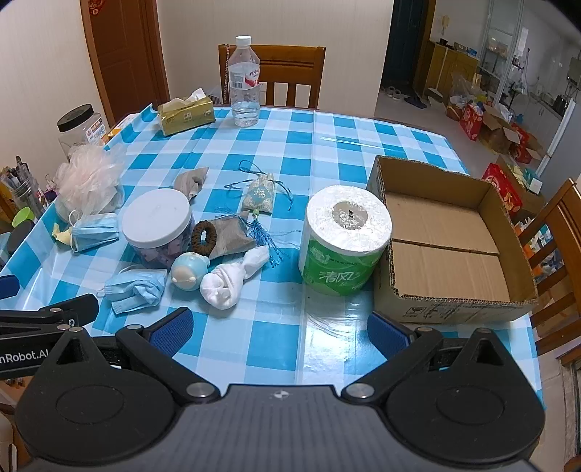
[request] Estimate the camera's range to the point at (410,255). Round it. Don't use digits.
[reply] Thirty-six centimetres.
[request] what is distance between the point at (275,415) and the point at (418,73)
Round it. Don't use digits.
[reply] Four hundred eighteen centimetres.
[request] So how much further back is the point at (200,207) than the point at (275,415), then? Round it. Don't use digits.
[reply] Thirty-seven centimetres.
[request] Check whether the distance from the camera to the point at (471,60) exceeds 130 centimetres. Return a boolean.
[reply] True
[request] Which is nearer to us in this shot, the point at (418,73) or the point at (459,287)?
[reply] The point at (459,287).
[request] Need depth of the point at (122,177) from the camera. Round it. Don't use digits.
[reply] Forty-seven centimetres.
